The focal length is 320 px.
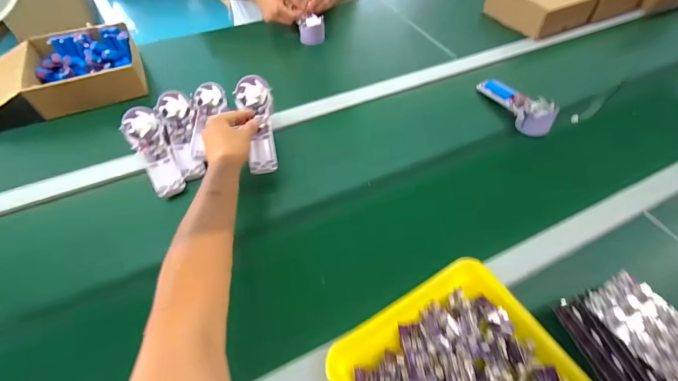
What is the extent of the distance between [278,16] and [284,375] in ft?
2.585

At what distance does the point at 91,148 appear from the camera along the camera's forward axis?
2.632 ft

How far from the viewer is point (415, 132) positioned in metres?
0.903

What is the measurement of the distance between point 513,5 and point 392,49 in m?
0.331

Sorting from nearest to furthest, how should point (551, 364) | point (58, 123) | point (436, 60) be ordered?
point (551, 364)
point (58, 123)
point (436, 60)

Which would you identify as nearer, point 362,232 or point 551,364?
point 551,364

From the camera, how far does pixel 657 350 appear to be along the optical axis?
33.0 centimetres

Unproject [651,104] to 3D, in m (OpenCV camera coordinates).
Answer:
(0.687, -0.188, 0.705)

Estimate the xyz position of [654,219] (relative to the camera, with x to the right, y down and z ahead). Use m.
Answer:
(0.513, 0.046, 0.521)

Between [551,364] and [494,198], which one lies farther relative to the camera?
[494,198]

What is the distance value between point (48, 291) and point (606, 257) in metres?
1.090

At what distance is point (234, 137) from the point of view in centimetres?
45.9

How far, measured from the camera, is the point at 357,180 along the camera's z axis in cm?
101.5

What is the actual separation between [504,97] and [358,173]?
466 mm

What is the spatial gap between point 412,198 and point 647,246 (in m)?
0.503

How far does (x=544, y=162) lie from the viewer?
25.73 inches

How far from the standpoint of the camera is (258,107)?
57.0 centimetres

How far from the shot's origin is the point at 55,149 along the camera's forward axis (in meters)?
0.746

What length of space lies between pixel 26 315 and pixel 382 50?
1.052 meters

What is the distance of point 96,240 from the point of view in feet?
2.374

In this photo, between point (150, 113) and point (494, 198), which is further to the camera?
point (494, 198)

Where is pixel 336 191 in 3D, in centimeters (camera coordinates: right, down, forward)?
(-0.6, 0.4, 102.7)

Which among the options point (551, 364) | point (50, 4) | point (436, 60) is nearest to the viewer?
point (551, 364)
